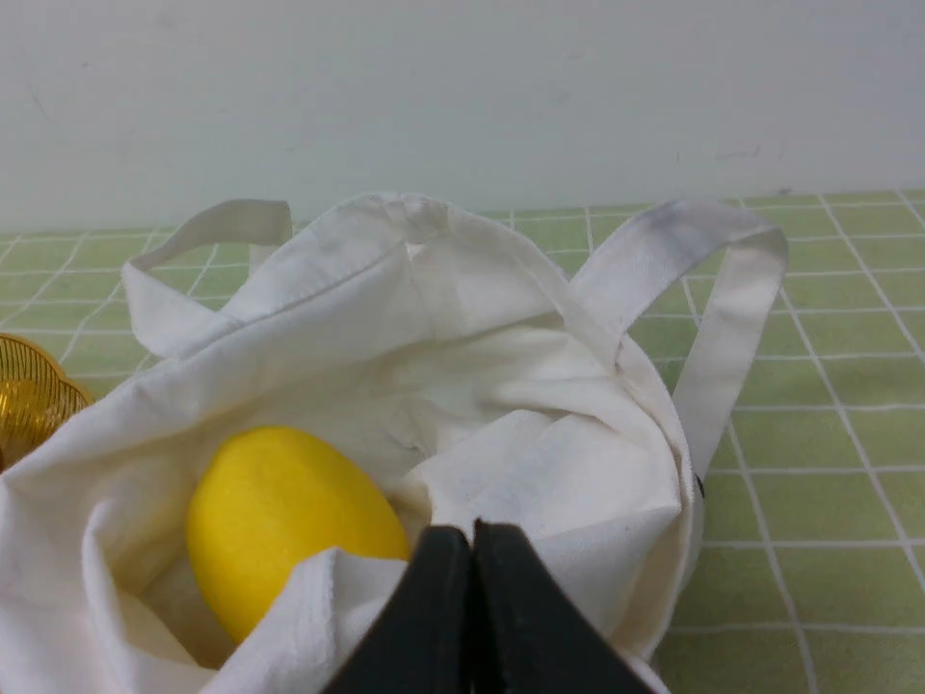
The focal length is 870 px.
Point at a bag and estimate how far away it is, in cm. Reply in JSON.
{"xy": [409, 340], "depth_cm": 35.6}
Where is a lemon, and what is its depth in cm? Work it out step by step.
Pixel: (284, 504)
Opposite edges: (191, 562), (366, 474)
Size in pixels = √((366 - 191)² + (562 - 474)²) = 196 px
Real size ≈ 6.3 cm
Distance from the camera = focal length × real size / size in pixels = 870 × 6.3 / 196 = 28.0 cm
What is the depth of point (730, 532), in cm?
34.3
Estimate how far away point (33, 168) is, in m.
0.618
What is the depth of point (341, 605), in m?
0.213
